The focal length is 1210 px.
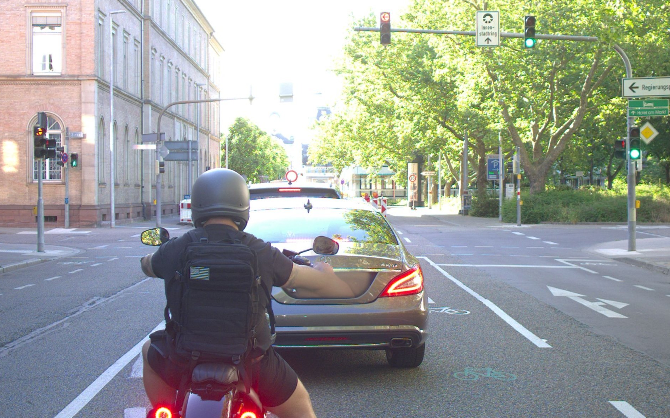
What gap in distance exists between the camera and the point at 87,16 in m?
48.3

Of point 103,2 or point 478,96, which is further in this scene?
point 478,96

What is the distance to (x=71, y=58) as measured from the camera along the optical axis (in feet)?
160

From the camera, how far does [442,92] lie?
230 ft

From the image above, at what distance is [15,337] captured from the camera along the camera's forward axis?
13.0 meters

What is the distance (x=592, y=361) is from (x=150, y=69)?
50.9 m

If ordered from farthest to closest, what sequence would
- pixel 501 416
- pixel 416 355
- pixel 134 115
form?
pixel 134 115 → pixel 416 355 → pixel 501 416

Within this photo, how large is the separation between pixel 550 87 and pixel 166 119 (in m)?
21.3

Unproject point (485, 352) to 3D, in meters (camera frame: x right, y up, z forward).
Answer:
(1.42, -1.34, 11.44)

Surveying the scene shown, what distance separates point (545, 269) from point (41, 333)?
12.9 metres

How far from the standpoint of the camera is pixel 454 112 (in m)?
69.7

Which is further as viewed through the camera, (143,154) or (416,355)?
(143,154)

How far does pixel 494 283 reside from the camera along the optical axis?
20.0 meters

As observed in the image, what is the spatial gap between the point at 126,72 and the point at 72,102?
5.90 meters

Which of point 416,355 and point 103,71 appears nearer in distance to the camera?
point 416,355

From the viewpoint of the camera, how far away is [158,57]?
6065 cm

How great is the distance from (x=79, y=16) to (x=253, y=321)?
45149 millimetres

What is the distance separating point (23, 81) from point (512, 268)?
97.3 feet

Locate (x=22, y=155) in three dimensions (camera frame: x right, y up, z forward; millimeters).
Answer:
(-12444, 2131, 48339)

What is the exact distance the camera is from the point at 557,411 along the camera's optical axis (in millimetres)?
8493

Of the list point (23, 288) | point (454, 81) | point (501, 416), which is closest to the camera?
point (501, 416)

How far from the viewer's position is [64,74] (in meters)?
48.2

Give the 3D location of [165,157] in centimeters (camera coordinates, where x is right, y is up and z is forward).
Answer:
(-883, 266, 6341)
